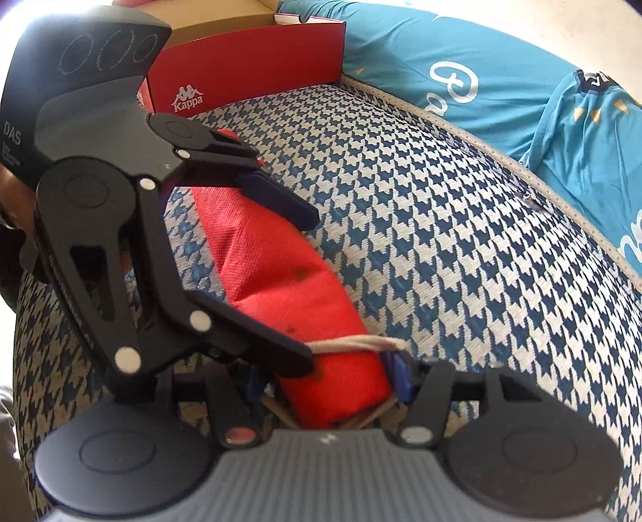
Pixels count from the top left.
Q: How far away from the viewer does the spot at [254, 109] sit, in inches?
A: about 14.3 in
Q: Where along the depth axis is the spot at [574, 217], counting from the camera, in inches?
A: about 8.9 in
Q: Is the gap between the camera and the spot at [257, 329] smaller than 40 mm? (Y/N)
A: N
